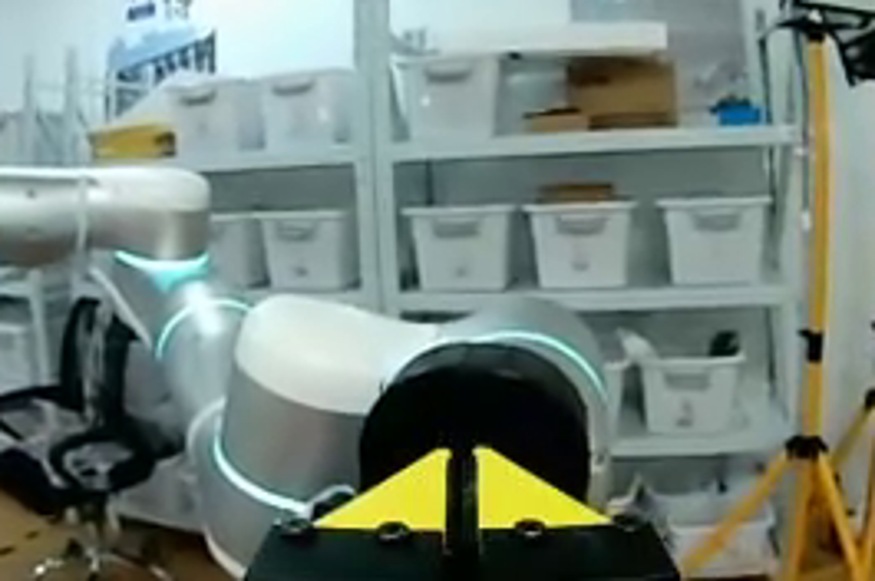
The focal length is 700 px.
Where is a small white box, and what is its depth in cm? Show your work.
Position in the image: (463, 242)
Edge pixels: (414, 247), (510, 247)
Size in the image = 510 - 414 = 96 px
Real size: about 25.9 cm
Distance = focal length * real size / size in the image = 700 * 25.9 / 96 = 188.9 cm
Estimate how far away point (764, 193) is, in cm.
209.7
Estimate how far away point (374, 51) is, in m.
1.903
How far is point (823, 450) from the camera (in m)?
1.546
